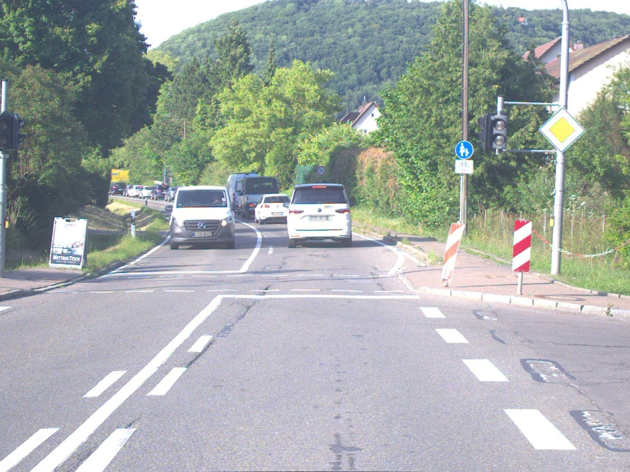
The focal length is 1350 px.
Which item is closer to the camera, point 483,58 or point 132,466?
point 132,466

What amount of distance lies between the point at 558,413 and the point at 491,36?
37905mm

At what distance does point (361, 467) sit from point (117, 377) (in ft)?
14.2

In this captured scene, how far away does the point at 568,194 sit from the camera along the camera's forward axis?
38.1 meters

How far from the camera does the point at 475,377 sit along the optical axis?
11.7 metres

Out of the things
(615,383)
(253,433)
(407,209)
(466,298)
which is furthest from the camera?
(407,209)

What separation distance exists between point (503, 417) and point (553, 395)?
3.98 ft

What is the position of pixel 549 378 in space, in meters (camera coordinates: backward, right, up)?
(-11.42, 1.99, -1.20)

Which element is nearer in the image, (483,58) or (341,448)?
(341,448)

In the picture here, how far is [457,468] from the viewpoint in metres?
7.63

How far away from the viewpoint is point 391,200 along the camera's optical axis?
6548 cm

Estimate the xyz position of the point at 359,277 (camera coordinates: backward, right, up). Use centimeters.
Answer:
(-2567, 84, -78)

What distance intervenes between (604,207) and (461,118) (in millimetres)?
11369

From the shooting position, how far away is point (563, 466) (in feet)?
25.5

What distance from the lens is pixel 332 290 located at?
22.0 meters

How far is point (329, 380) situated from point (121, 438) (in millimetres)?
3091

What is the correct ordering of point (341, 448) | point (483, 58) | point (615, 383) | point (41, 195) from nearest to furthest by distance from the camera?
point (341, 448)
point (615, 383)
point (41, 195)
point (483, 58)

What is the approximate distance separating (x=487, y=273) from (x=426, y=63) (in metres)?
26.0

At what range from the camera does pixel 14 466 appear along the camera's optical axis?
307 inches

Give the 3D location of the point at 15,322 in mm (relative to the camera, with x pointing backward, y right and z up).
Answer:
(-16715, -3722, -1065)

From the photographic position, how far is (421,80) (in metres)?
46.9

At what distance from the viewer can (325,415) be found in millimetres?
9549

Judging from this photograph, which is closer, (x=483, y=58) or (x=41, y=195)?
(x=41, y=195)
